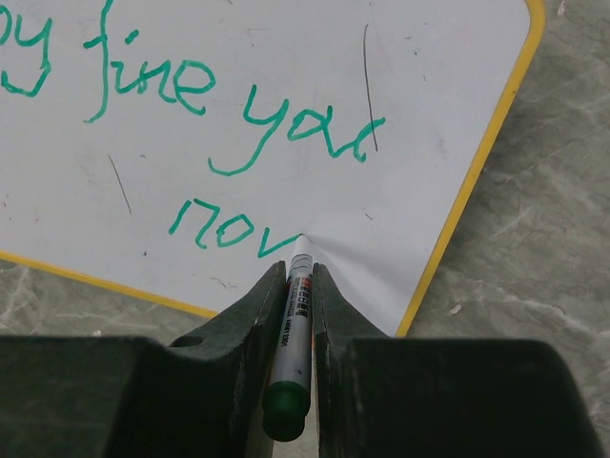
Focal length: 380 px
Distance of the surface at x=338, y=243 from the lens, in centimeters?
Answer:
Looks like 20.4 cm.
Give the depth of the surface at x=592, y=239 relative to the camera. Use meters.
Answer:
About 0.210 m.
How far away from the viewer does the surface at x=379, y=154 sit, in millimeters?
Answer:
It's 183 mm away.
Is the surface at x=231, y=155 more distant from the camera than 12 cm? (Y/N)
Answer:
Y
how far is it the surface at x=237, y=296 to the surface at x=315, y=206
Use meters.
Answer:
0.076 m or so.
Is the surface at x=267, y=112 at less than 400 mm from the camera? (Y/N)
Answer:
Y
